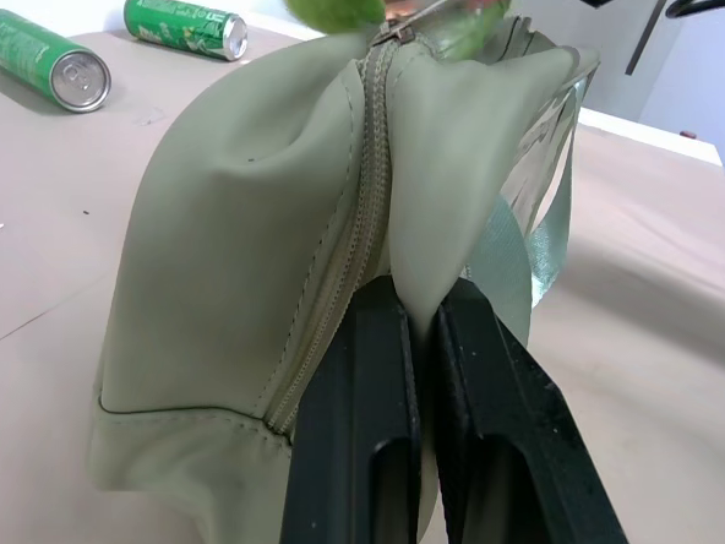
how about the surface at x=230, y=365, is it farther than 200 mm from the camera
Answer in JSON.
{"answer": false}
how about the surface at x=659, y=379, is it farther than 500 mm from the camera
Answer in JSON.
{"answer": false}
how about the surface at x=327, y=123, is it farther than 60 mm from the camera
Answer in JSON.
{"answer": true}
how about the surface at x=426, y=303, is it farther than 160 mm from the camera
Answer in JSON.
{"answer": false}
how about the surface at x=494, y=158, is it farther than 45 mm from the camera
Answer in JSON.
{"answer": true}
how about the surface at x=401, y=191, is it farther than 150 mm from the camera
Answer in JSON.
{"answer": false}
